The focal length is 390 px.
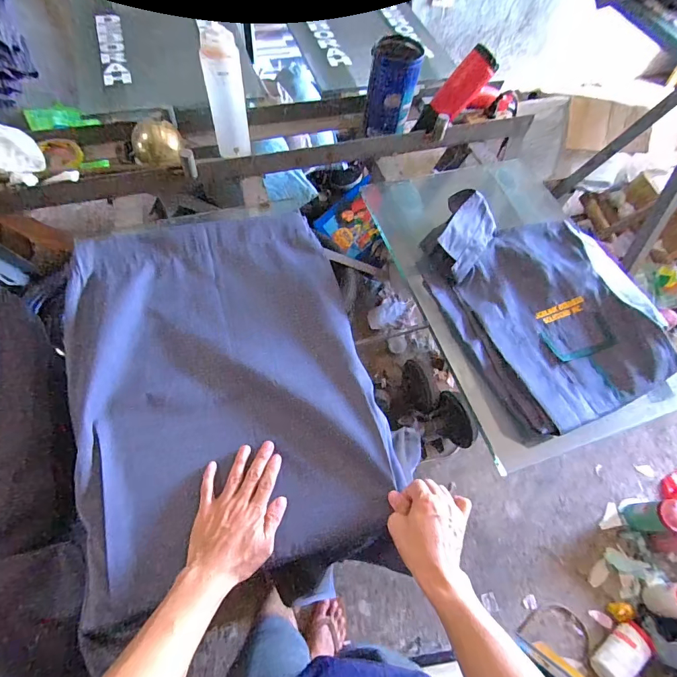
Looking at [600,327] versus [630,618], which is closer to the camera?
[600,327]

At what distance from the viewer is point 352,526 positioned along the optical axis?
0.531 metres

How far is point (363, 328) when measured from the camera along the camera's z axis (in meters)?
1.732

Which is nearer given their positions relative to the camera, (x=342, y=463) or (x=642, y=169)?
(x=342, y=463)

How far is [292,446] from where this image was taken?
56.1cm

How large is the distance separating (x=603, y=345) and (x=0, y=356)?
0.996 meters

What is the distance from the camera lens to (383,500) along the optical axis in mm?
533

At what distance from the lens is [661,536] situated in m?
1.399

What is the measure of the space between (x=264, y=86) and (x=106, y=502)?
1.344m

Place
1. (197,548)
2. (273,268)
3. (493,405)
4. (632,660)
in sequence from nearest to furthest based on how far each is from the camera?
(197,548), (493,405), (273,268), (632,660)

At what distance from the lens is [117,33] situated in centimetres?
106.3

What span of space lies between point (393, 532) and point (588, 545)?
137.1 centimetres

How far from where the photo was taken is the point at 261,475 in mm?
529

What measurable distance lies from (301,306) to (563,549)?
1379 millimetres

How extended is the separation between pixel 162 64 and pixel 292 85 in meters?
0.486

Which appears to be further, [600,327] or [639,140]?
[639,140]

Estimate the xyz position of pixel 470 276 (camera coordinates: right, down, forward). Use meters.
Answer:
(0.236, -0.111, 0.702)

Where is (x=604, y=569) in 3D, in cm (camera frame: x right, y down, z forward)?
(94.6, 82.0, 139.2)

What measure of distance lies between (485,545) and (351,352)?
42.32 inches

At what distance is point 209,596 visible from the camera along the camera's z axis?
42.3 centimetres

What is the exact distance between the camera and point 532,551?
136.8 centimetres

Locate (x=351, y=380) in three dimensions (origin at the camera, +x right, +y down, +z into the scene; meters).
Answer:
(0.020, 0.065, 0.602)

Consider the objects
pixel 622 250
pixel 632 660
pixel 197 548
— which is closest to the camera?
pixel 197 548
